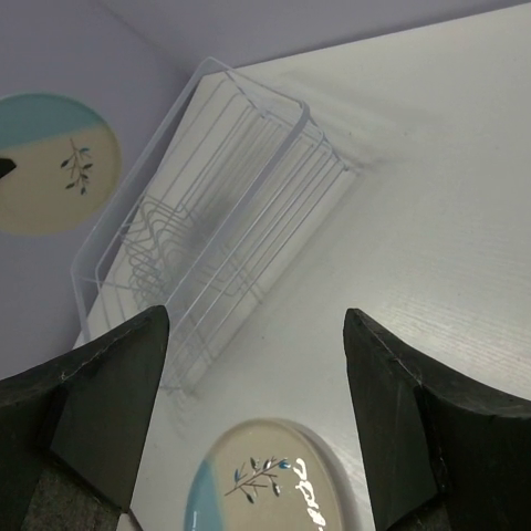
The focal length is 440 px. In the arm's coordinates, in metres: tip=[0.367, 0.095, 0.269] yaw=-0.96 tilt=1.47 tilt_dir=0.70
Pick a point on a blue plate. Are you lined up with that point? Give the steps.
Blue plate: pixel (261, 487)
Where the gripper would land, going straight down: (502, 429)
Gap right in the image ≈ -0.238 m
Gap up in the image ≈ -0.025 m
Image right, in the arm's axes = (cos(yaw), sin(yaw)) = (cos(-0.96), sin(-0.96)) = (0.574, -0.819)
Image up, in the arm's axes = (-sin(yaw), cos(yaw)) = (0.819, 0.574)
Move = gap right × image right + gap up × image up = -0.238 × (0.574, -0.819) + (-0.025) × (0.819, 0.574) = (-0.157, 0.181) m
Target = tip + move = (0.367, 0.095) + (-0.157, 0.181) = (0.210, 0.276) m
Length of the move = √((-0.157)² + 0.181²) = 0.240 m
Lined up (within 0.02 m)? 0.240 ≥ 0.02, so no
